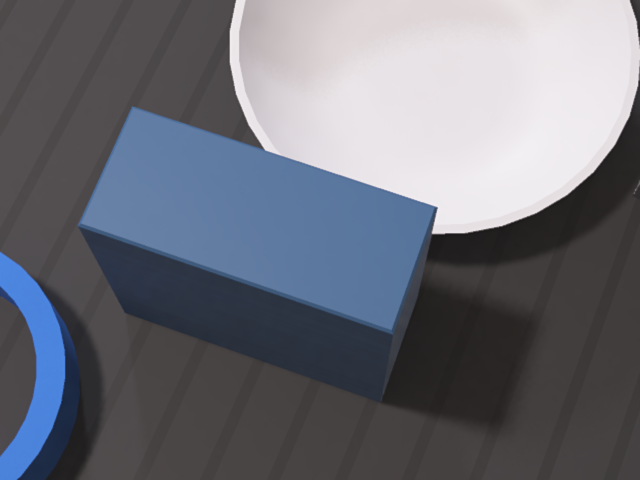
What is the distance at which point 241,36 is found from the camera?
16.37 inches

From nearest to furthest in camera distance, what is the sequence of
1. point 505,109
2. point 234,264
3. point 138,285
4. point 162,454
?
point 234,264 < point 138,285 < point 162,454 < point 505,109

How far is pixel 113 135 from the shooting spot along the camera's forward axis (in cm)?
43.3

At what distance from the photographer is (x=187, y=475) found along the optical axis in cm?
39.2

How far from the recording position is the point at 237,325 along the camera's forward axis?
37.2 cm

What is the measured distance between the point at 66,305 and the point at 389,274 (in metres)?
0.134

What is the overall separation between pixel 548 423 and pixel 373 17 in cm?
15.6

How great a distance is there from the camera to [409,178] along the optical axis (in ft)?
1.379

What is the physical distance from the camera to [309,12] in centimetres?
43.9

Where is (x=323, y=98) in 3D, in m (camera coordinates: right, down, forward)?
(0.001, -0.049, 0.432)

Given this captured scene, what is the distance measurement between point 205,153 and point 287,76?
0.319ft

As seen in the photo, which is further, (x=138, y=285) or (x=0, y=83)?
(x=0, y=83)

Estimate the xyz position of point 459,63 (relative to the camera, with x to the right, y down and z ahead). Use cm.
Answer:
(4.9, -6.2, 43.7)

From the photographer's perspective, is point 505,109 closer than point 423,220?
No

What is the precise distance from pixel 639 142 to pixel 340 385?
137mm

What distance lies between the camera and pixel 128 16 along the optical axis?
449mm

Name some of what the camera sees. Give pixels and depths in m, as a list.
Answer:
- bowl (441,95): 0.433 m

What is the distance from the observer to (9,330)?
40.9 cm
